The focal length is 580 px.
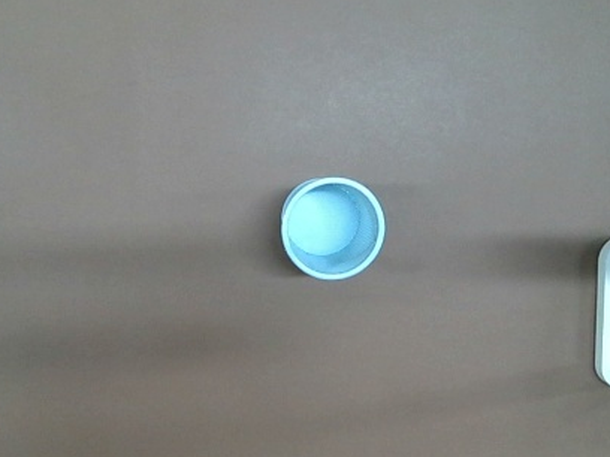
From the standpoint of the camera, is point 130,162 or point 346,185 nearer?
point 346,185

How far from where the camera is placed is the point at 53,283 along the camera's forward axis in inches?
23.41

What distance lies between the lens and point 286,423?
626 millimetres

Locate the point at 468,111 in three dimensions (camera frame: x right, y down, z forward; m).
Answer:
(0.163, -0.116, 0.598)

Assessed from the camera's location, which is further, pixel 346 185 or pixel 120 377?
pixel 120 377

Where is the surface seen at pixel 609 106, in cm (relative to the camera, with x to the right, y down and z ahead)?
(30.3, -12.1, 60.5)

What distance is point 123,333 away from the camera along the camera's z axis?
1.984 feet

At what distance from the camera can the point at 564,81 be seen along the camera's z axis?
1.968 ft

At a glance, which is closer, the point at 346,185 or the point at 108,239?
the point at 346,185

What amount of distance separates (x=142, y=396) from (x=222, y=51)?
372mm

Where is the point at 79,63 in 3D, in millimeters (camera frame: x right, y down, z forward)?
(-223, -163, 572)

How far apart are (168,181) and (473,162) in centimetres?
31.1

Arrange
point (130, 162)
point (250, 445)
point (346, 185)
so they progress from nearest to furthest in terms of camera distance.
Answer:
point (346, 185) → point (130, 162) → point (250, 445)

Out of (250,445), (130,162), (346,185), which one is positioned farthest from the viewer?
(250,445)

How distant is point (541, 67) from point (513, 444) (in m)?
0.402

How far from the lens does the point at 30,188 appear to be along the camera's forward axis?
58.3cm

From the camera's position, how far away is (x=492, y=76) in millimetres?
596

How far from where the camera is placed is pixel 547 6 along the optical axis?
0.591m

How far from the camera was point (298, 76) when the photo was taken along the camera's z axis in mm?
586

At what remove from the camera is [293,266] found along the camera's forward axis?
606 millimetres

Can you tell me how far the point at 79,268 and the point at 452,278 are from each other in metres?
0.392

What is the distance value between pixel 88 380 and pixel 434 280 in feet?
1.273

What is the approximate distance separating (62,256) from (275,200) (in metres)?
0.231
